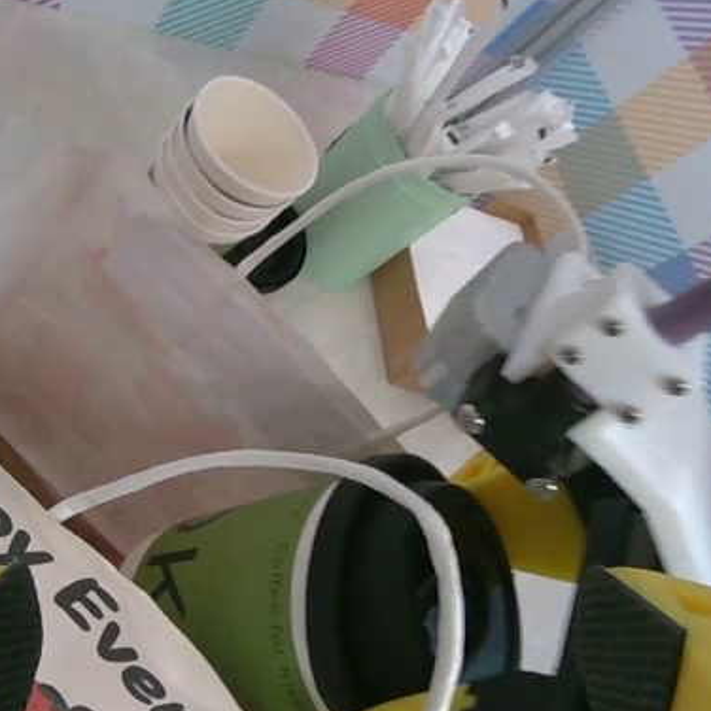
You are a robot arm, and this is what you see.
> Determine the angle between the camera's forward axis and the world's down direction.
46 deg
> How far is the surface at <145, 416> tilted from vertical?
2 deg
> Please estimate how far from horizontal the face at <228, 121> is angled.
26 deg
